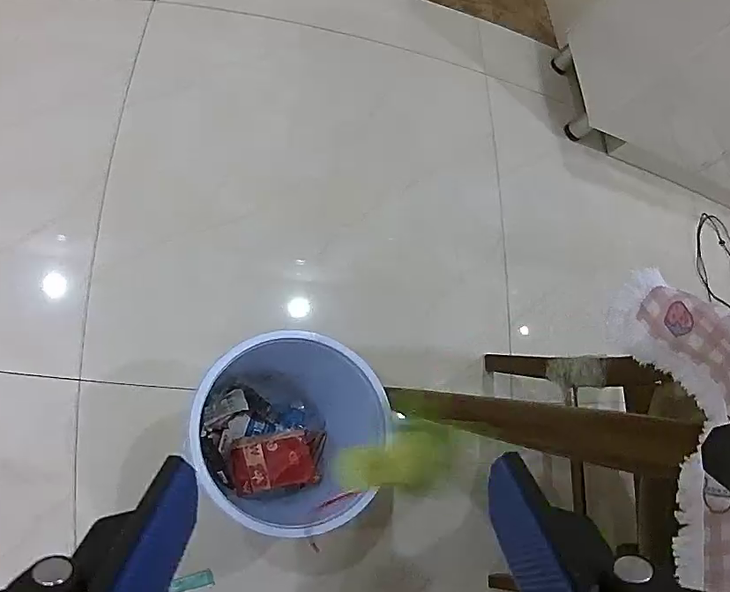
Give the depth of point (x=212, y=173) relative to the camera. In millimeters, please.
about 924 millimeters
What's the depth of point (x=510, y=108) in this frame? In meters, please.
about 1.242 meters
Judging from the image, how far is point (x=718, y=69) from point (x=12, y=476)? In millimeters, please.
about 1555 millimeters
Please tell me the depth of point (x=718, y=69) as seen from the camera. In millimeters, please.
about 933 millimeters
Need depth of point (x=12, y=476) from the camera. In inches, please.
about 26.6 inches
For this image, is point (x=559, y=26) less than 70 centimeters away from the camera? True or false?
false
